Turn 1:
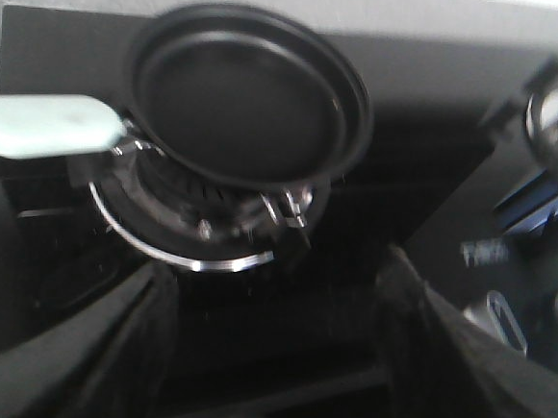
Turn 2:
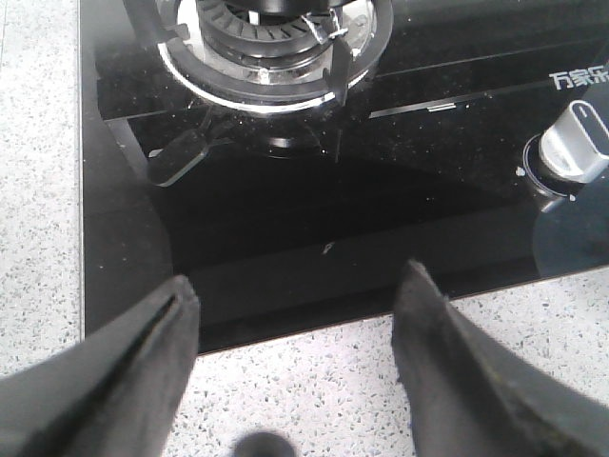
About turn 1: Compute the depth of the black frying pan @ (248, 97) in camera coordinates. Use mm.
334
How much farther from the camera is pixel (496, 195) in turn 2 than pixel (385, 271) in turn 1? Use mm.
191
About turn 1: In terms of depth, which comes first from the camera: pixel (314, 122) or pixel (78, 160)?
pixel (78, 160)
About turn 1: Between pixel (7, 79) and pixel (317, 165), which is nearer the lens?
pixel (317, 165)
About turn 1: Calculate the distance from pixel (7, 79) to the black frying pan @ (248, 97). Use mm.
190
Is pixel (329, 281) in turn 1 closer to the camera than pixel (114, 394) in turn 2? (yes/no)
no
